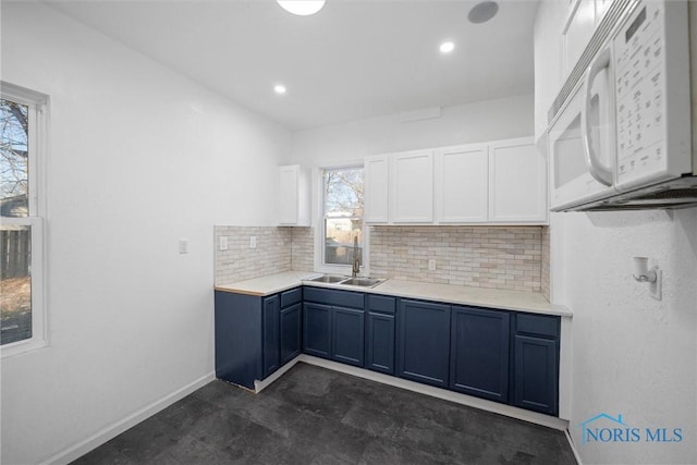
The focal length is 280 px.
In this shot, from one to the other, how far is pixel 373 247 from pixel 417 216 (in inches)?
29.7

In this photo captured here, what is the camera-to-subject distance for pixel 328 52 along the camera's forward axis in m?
2.14

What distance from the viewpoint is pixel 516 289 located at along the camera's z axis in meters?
2.67

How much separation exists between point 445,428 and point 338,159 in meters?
2.91

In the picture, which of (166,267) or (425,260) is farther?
(425,260)

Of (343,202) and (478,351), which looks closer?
(478,351)

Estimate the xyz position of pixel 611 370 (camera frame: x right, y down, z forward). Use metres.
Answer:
(1.25, 0.65, 1.33)

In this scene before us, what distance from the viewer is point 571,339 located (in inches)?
76.9

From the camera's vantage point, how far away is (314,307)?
2.95 m

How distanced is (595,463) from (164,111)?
12.1 ft

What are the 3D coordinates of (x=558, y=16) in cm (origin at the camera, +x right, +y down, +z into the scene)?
(100, -103, 135)

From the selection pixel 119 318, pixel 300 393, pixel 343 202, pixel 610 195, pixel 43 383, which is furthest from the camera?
pixel 343 202

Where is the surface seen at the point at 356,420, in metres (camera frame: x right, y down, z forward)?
(0.06, 1.43, 2.14)

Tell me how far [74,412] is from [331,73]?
304cm

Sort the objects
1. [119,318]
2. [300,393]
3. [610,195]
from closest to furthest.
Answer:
[610,195] < [119,318] < [300,393]

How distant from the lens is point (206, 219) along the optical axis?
8.76 ft

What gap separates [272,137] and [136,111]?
1560mm

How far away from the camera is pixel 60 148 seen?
5.69ft

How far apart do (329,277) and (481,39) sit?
2.67 m

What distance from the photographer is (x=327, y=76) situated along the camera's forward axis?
2477mm

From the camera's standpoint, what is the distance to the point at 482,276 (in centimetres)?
280

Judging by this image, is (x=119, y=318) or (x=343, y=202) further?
(x=343, y=202)

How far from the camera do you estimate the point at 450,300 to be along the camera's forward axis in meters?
2.35
